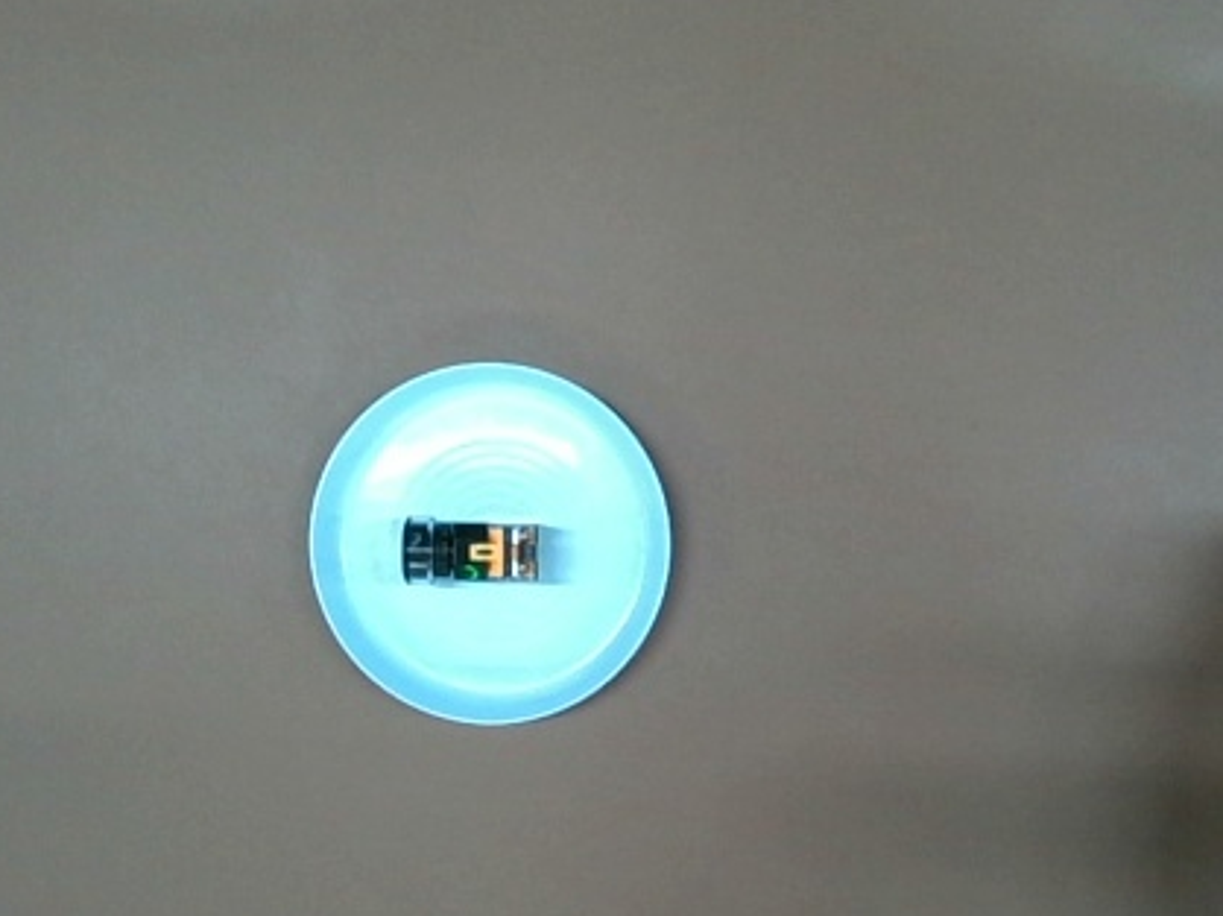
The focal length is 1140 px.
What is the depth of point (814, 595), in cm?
60.1
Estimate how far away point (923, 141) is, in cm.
58.8
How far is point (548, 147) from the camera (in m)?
0.587
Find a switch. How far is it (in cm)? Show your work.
Position in the image: (478, 551)
Edge pixels: (402, 551), (539, 551)
Span in the image = 539 - 402 = 137 px
Physical span ≈ 7.0 cm
Depth = focal length · physical span / span in the image = 1140 · 7.0 / 137 = 58.2 cm
